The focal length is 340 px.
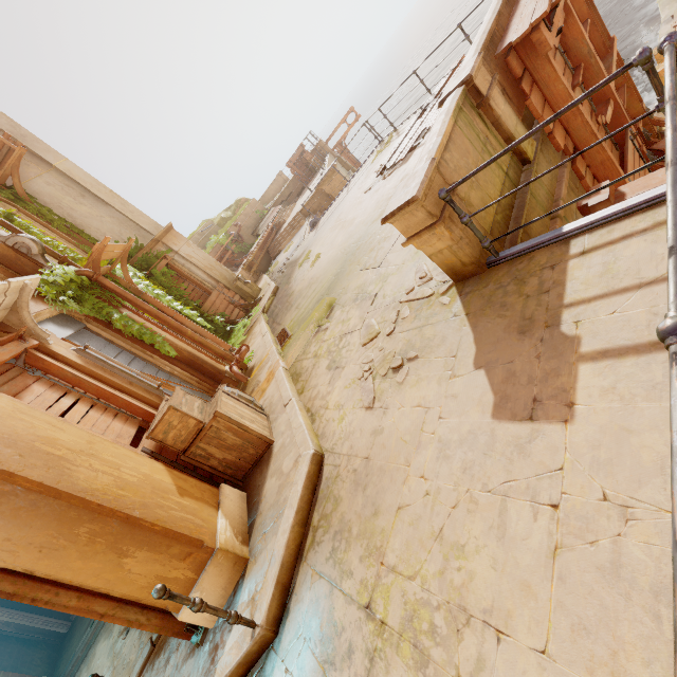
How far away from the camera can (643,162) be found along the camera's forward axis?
22.1 ft

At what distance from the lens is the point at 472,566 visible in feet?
6.93

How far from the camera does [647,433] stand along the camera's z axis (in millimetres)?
1813

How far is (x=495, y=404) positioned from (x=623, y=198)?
7.32 feet

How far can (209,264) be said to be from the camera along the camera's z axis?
1448 centimetres

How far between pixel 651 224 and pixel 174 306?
11509 mm

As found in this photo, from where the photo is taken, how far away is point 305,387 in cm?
571

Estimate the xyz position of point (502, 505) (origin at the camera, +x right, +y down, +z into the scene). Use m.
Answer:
(1.06, 1.07, 2.18)

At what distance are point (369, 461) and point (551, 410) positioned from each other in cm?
176

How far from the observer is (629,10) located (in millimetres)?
20219

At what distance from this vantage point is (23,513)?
2.94m

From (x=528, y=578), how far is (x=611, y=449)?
0.85m

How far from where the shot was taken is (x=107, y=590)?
3.23m

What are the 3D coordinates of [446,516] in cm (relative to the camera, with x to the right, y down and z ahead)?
(78, 128, 243)

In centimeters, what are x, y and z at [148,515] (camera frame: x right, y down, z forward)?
(-195, 182, 348)

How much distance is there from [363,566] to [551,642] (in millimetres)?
1428

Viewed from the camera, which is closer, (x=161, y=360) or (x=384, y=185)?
(x=161, y=360)

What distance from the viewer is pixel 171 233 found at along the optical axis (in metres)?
13.9

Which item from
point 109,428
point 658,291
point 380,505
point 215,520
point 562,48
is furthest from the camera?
point 562,48

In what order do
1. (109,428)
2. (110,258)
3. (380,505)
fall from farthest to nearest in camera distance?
(110,258) > (109,428) > (380,505)

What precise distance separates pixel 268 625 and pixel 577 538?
270 centimetres

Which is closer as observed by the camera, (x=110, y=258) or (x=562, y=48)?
(x=562, y=48)
